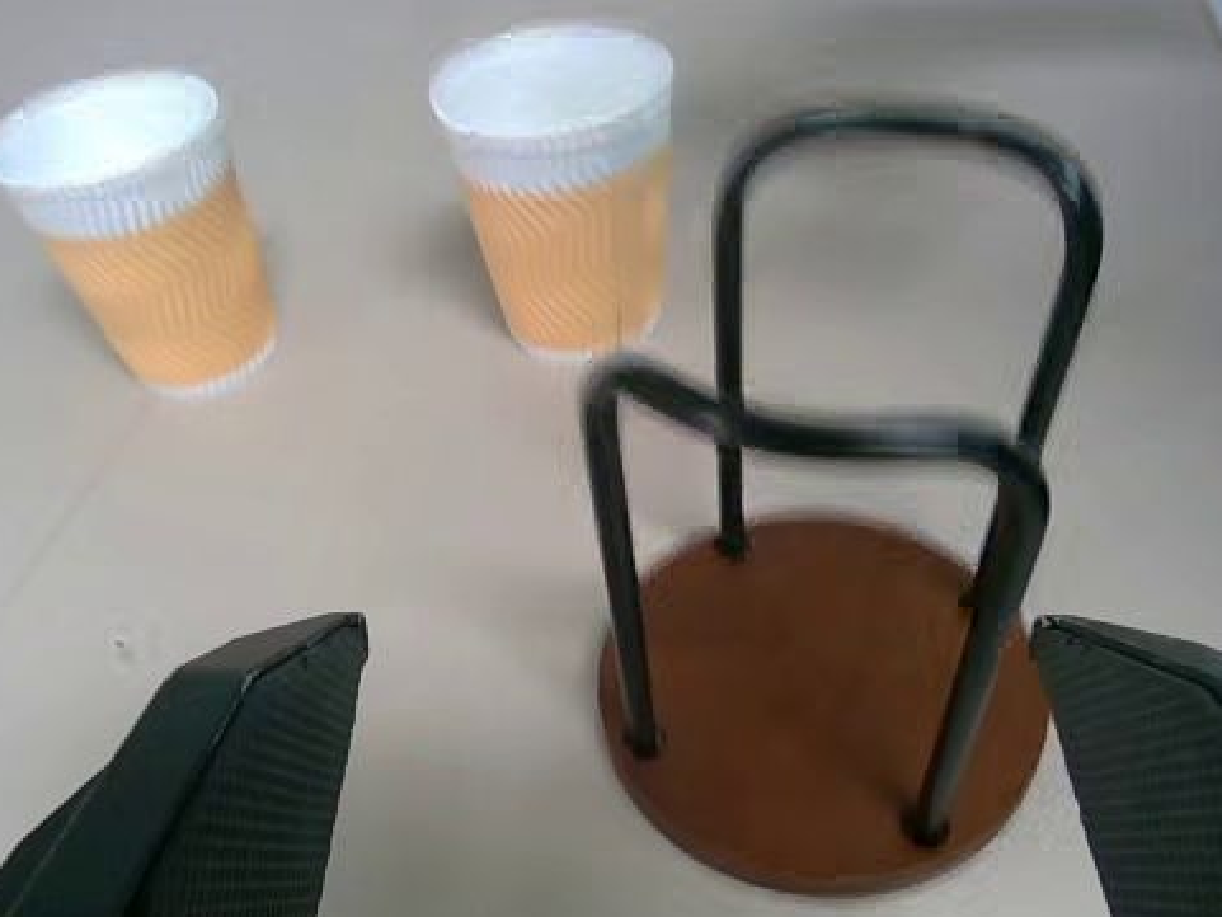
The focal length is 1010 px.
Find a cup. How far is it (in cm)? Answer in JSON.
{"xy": [92, 199], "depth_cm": 28.8}
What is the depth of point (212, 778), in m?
0.068
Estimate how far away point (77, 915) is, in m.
0.058
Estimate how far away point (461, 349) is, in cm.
34.7
